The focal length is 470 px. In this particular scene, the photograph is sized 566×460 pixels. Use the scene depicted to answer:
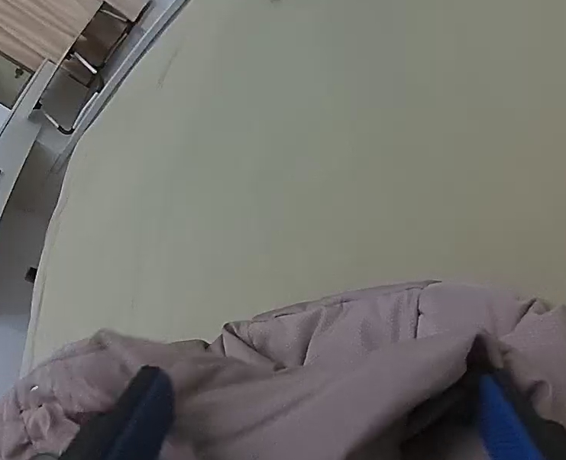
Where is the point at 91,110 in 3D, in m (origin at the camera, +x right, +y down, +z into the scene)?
(-0.917, -0.567, 2.052)

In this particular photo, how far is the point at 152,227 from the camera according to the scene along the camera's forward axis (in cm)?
58.4

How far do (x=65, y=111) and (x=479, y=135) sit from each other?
2518 millimetres

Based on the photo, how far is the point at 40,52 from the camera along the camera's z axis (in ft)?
8.180

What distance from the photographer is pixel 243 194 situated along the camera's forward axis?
1.464ft

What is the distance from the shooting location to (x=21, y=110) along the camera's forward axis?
2091mm

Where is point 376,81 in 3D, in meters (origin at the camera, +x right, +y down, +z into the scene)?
(0.076, -0.125, 0.374)

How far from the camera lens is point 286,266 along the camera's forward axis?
0.348 m

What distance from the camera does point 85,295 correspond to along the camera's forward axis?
684 millimetres

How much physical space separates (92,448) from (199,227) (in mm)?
415

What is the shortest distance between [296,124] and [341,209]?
0.138m

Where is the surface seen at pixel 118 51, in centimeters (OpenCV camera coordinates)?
(-94.3, -100.2, 240.1)

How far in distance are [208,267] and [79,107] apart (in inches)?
93.81

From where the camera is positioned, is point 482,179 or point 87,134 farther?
point 87,134

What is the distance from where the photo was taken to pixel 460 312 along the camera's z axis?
186 mm

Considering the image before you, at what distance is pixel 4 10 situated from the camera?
226.7 cm

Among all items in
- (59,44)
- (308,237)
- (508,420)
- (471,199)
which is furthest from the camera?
(59,44)

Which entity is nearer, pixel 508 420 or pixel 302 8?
pixel 508 420

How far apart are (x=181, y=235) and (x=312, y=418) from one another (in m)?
0.410

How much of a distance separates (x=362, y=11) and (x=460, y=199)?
28.7 cm

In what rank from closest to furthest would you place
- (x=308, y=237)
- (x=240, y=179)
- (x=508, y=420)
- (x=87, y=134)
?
(x=508, y=420) → (x=308, y=237) → (x=240, y=179) → (x=87, y=134)

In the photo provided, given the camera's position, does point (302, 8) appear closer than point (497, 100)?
No

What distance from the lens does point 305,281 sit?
1.067 ft
